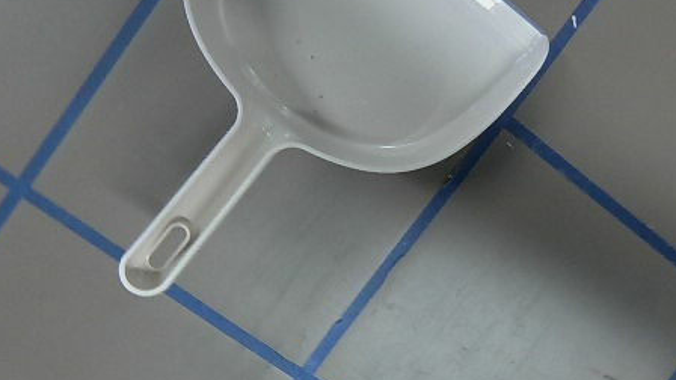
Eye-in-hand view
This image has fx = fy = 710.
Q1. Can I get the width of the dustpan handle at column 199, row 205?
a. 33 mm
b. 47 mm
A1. a. 33 mm

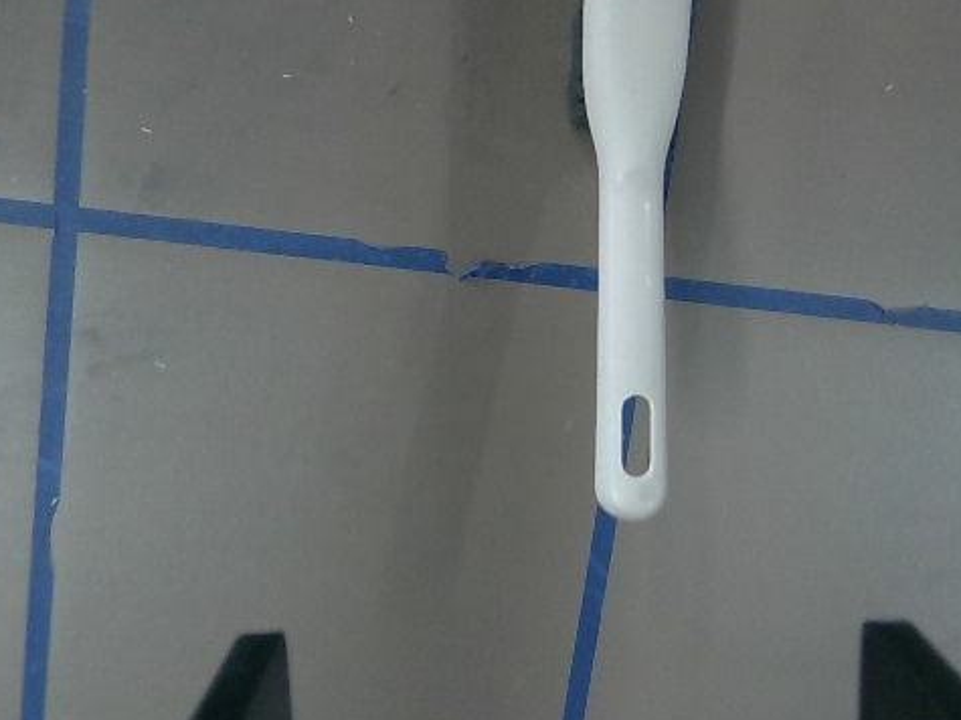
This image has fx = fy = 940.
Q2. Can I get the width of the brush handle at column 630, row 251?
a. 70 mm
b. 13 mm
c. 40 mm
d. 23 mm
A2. d. 23 mm

